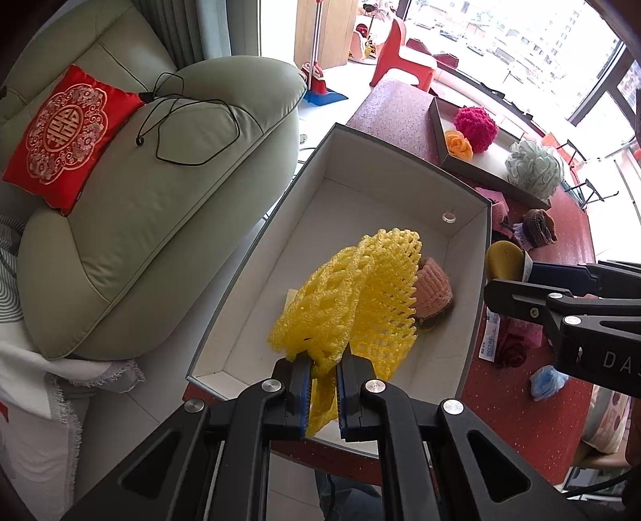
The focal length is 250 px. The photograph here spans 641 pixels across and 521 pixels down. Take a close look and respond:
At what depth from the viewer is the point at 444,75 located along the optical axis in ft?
4.944

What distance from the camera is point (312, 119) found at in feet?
3.802

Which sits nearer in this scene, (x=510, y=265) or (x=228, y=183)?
(x=510, y=265)

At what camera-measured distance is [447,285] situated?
0.236 meters

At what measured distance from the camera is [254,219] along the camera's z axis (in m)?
0.688

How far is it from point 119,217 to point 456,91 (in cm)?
242.1

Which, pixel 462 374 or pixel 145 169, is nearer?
pixel 462 374

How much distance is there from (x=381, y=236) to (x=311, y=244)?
17.7 centimetres

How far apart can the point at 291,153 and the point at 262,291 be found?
566 mm

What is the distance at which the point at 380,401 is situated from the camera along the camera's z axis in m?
0.067

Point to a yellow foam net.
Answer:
[354, 304]

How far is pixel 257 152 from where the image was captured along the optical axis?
1.902 ft

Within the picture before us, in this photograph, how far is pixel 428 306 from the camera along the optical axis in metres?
0.236

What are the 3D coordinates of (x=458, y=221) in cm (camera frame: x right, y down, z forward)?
(17.5, -5.2, 28.1)

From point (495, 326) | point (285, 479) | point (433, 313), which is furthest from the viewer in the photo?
point (285, 479)

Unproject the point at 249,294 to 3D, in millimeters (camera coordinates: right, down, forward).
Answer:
(-65, 31, 221)

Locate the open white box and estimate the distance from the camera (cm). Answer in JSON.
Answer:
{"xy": [476, 274], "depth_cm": 21.3}

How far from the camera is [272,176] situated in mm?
668

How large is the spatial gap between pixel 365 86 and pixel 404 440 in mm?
1782
